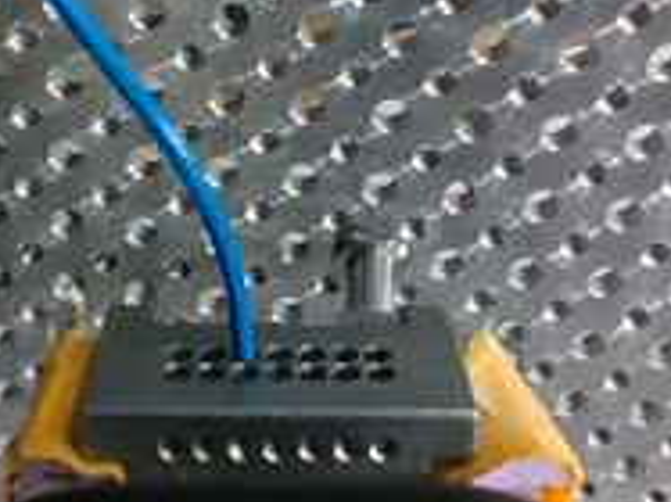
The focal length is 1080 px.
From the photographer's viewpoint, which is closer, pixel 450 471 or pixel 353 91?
pixel 450 471

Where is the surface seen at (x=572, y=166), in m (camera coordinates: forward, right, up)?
(0.268, 0.058, 0.021)

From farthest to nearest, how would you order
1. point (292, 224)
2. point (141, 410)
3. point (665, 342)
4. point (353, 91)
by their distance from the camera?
point (665, 342), point (292, 224), point (353, 91), point (141, 410)

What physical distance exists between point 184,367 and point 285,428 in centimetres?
1.5

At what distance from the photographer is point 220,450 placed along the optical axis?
12.0 cm

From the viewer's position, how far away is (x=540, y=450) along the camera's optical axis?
4.94 inches

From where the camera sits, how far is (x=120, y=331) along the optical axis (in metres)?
0.131

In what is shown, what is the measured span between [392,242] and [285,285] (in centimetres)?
3.2

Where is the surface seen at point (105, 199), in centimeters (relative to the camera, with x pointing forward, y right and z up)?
(27.9, -6.0, 1.4)

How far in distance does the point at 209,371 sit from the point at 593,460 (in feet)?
0.705

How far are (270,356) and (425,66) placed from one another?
14.2 centimetres

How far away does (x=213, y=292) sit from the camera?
0.291 metres

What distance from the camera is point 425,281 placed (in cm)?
28.7

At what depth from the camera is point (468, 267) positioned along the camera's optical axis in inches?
11.19

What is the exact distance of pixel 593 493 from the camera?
323 mm

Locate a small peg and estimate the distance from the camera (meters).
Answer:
(371, 270), 0.273 meters

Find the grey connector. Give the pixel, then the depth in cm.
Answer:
[281,392], 12.1 cm

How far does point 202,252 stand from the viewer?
28.5cm

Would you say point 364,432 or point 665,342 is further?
point 665,342

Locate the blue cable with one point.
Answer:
(130, 87)
